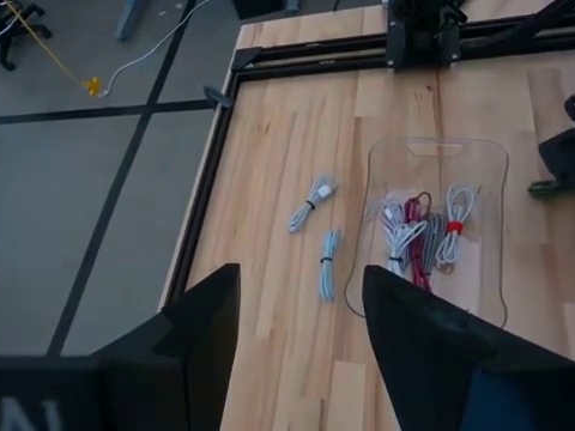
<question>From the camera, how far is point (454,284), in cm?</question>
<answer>53.2 cm</answer>
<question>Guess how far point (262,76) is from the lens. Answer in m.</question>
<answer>0.816 m</answer>
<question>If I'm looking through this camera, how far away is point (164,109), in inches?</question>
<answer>87.1 in</answer>
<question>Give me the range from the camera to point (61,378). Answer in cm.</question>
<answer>3.4 cm</answer>
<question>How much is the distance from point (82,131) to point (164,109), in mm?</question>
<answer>558 mm</answer>
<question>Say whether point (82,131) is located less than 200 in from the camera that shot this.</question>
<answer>yes</answer>
